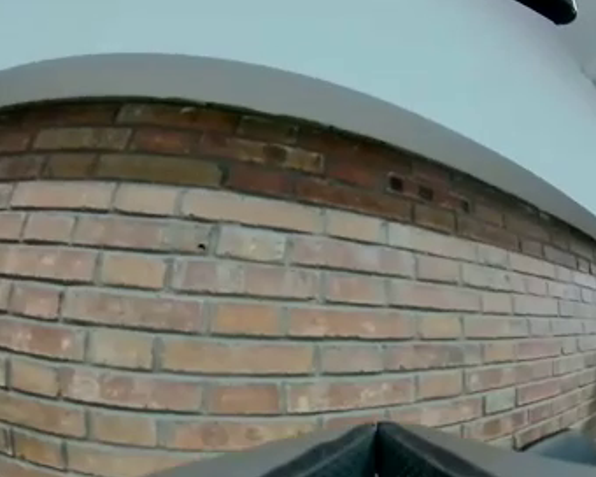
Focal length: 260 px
Are the camera and pixel (584, 425) separated by more than 20 cm? Format: JSON
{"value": true}
Could you estimate how far the brick wall at pixel (162, 323) is from the camera? (Unit: cm) Format: JSON
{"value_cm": 37.3}
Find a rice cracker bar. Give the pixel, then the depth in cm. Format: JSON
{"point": null, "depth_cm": null}
